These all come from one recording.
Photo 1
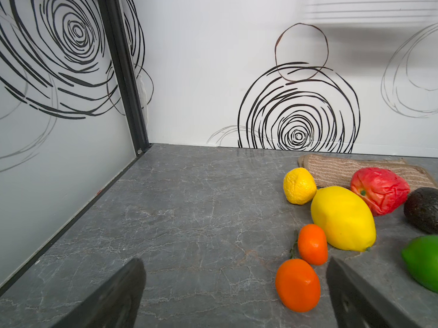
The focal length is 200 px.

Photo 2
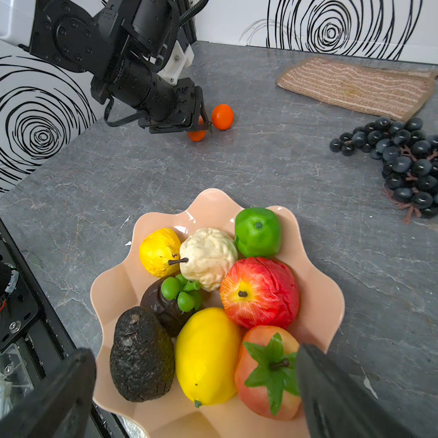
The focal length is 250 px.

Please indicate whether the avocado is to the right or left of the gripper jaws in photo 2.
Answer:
Left.
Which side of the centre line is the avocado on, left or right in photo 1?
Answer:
Right.
